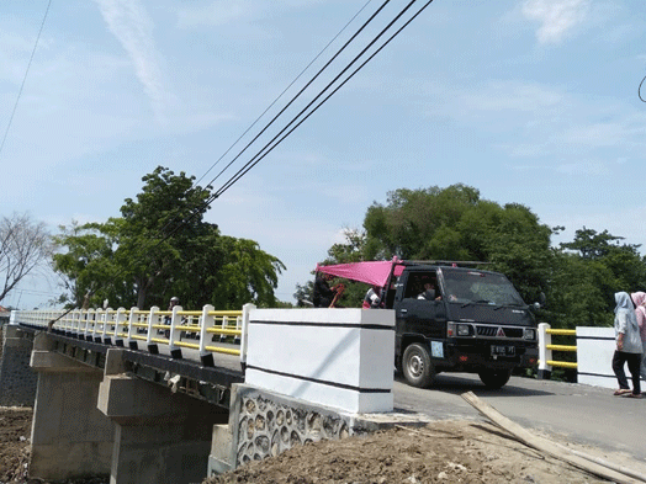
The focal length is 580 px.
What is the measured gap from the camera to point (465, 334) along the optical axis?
806 cm

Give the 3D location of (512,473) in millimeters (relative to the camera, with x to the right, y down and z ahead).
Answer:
(1326, 1630, 4158)

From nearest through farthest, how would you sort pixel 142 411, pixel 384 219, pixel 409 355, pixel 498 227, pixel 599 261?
pixel 409 355 < pixel 142 411 < pixel 498 227 < pixel 384 219 < pixel 599 261

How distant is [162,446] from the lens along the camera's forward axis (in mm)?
14252

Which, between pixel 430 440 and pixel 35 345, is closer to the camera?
pixel 430 440

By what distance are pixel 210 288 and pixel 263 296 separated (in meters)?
5.04

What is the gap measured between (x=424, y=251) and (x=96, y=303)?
21.5 m

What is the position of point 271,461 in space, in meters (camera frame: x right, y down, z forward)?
(-0.50, 2.12, 5.57)

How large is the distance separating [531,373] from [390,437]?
1675cm

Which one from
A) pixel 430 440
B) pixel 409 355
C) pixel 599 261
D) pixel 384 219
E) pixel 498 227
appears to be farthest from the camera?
pixel 599 261

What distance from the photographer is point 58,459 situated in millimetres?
22735

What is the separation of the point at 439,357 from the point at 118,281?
31.6 meters

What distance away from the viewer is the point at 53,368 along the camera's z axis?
23.1 metres

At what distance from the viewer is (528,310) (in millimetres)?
8879

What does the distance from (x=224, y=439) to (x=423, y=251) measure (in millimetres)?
31056

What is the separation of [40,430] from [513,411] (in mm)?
21597

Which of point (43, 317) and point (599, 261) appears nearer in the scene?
point (43, 317)

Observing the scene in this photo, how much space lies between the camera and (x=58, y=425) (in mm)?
22979

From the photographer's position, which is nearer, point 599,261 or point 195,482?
point 195,482

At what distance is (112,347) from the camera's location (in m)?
14.0

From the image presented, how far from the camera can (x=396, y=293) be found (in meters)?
9.37

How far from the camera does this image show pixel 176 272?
3439 cm

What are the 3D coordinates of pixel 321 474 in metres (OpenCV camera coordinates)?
(-0.02, 1.85, 4.60)
